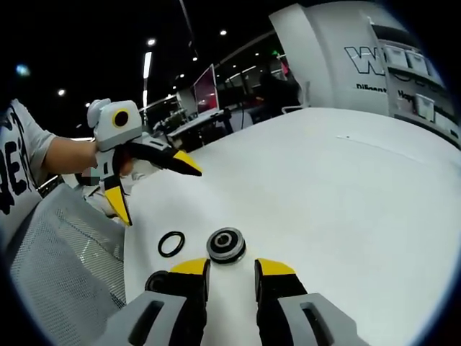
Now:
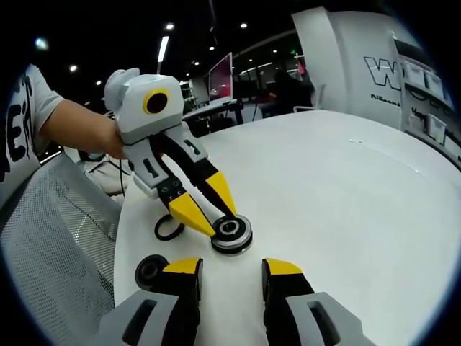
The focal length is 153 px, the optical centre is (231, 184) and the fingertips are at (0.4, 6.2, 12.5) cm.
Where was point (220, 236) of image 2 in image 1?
[215, 249]
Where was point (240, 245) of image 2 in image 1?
[235, 254]
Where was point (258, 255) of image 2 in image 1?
[251, 262]
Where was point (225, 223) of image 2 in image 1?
[219, 237]
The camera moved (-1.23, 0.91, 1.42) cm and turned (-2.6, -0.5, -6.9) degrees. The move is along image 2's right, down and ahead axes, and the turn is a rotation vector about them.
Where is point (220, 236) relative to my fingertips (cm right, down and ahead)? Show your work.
Same point in image 1: (215, 249)
Lens distortion: small
Without the rotation = (215, 249) rotated by (2.6, 0.5, 6.9) degrees = (209, 239)
Parallax in x = 209 - 220 = -11 px
Pixels from centre = 209 - 231 = -22 px
Depth = (focal length * move right - pixels from centre * move ahead) / parallax = (153 * (-1.23) - (-22) * 1.42) / (-11) = (-188.19 - (-31.24)) / (-11) = -156.95 / (-11) = 14.3 cm
Right of the camera ≈ -1.2 cm
Down from the camera ≈ 5.1 cm
Offset = (right, down, depth) - fingertips = (-1.2, 5.1, 14.3) - (0.4, 6.2, 12.5) = (-1.6, -1.1, 1.8) cm
Between the fingers? no
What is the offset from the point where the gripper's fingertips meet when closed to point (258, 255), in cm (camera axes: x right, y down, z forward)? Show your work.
Same point in image 1: (251, 262)
Lens distortion: too large to triangulate
Depth ≈ 13.2 cm
Right of the camera ≈ 2.5 cm
Down from the camera ≈ 6.7 cm
Offset = (right, down, depth) - fingertips = (2.5, 6.7, 13.2) - (0.4, 6.2, 12.5) = (2.1, 0.5, 0.7) cm
Between the fingers? maybe
